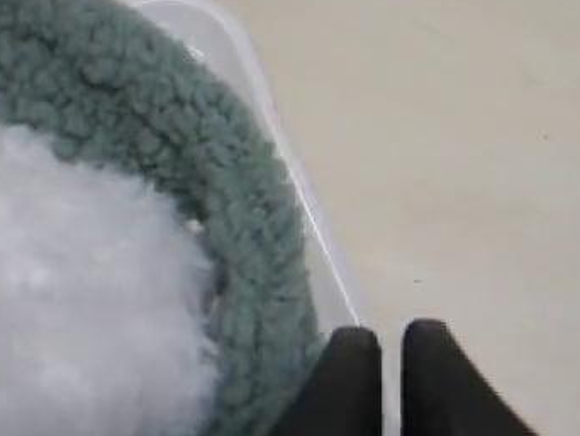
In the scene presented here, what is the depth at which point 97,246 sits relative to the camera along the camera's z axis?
13.6cm

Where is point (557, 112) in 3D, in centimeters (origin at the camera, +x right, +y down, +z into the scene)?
(12.4, -4.9, 37.9)

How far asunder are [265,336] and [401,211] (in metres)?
0.21

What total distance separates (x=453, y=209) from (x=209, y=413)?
9.16 inches

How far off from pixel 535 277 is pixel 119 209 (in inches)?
9.91

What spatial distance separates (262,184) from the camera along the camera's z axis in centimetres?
15.3

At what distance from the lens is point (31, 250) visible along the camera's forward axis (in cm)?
13.0

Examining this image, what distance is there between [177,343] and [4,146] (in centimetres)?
4.3

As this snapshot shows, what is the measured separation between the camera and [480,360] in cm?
34.0

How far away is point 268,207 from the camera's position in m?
0.15

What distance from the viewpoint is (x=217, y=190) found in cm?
15.1

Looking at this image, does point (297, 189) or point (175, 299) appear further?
point (297, 189)

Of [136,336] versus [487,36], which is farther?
[487,36]

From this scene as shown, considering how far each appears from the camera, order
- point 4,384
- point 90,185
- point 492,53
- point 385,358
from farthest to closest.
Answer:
1. point 492,53
2. point 385,358
3. point 90,185
4. point 4,384

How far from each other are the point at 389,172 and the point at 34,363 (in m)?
0.25

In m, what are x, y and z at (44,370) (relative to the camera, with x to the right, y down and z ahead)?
(-0.035, 0.022, 0.125)

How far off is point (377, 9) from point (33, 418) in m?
0.29

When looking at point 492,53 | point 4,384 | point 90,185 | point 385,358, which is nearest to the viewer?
point 4,384

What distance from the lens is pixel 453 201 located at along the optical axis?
35.6 cm

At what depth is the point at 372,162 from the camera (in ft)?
1.16

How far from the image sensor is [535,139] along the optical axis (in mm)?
372

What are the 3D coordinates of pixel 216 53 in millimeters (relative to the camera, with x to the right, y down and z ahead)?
(-31, -69, 353)
